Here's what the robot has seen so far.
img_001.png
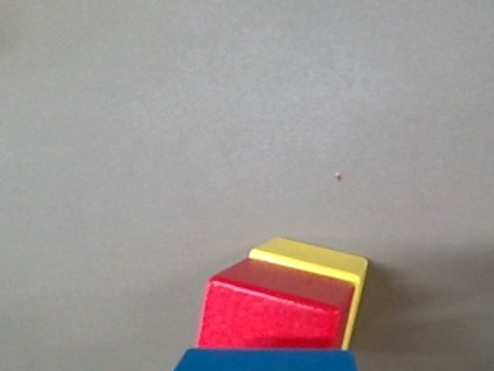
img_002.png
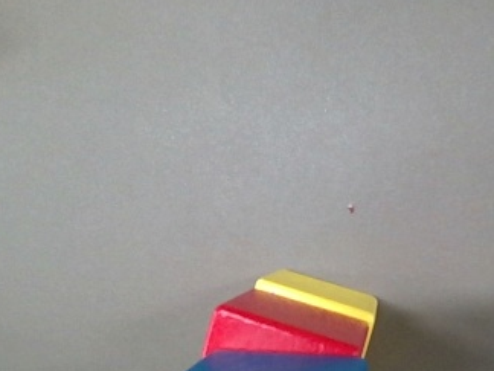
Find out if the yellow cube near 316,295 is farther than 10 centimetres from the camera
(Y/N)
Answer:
Y
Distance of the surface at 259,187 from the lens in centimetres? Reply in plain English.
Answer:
Its depth is about 28.8 centimetres.
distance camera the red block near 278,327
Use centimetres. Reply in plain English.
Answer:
Roughly 18.8 centimetres.
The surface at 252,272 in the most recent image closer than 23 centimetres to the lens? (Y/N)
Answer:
N
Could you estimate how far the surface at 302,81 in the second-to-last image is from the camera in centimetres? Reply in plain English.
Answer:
I'd estimate 29.8 centimetres.
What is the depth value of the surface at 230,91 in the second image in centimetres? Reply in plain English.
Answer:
It's 29.4 centimetres away.
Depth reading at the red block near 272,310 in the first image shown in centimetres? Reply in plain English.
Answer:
20.8 centimetres.
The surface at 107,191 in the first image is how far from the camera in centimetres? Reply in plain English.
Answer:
About 32.9 centimetres from the camera.
